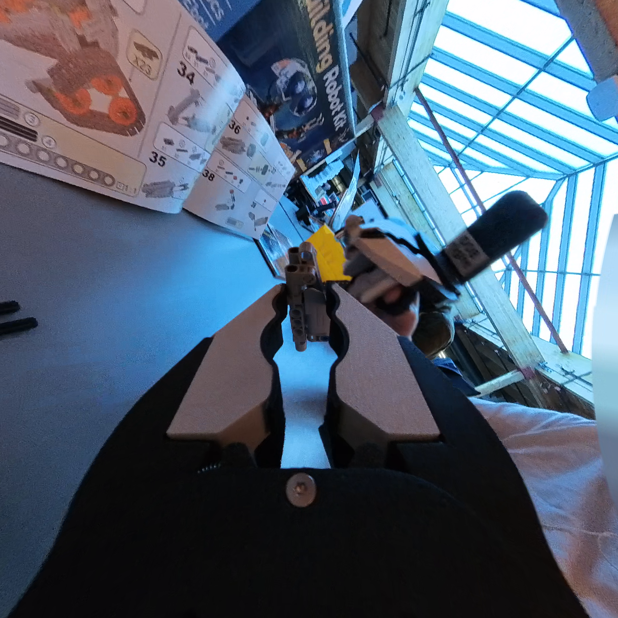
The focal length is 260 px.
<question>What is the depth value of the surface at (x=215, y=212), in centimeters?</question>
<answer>Depth: 30.2cm.</answer>
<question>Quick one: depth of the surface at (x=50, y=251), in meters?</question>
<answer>I'd estimate 0.131m.</answer>
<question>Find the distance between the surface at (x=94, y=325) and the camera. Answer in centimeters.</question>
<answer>I'd say 13.1cm.</answer>
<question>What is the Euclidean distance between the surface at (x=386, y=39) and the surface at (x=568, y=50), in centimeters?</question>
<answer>279.9cm</answer>
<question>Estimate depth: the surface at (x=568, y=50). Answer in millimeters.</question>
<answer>3610mm.</answer>
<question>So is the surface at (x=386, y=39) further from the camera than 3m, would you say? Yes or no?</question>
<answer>yes</answer>
